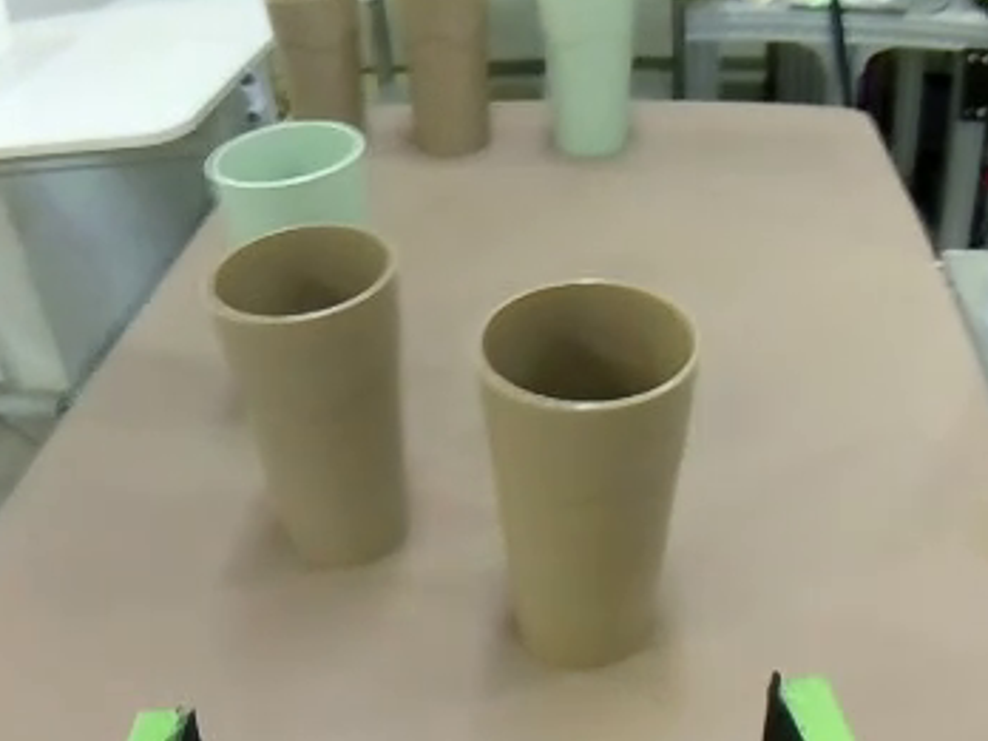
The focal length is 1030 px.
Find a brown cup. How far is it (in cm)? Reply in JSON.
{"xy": [444, 9], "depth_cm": 83.7}
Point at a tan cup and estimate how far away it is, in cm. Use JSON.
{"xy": [589, 359], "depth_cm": 43.9}
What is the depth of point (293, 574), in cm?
53.3
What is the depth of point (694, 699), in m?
0.437
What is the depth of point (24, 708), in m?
0.481
